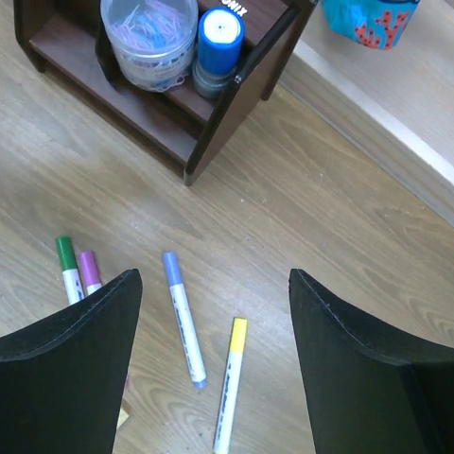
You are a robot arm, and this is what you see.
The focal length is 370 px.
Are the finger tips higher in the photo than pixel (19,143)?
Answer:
no
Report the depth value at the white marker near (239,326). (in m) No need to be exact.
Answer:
0.34
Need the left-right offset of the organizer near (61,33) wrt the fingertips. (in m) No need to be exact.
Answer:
0.13 to the left
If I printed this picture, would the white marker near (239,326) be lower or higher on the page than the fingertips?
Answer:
lower
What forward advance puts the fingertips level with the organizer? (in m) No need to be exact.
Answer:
0.25
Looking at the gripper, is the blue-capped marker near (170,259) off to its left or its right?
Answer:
left
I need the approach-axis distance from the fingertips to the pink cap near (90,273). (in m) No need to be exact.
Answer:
0.10
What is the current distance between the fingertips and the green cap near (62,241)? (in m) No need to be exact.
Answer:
0.22
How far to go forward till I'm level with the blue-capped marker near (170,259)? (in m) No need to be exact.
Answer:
0.12
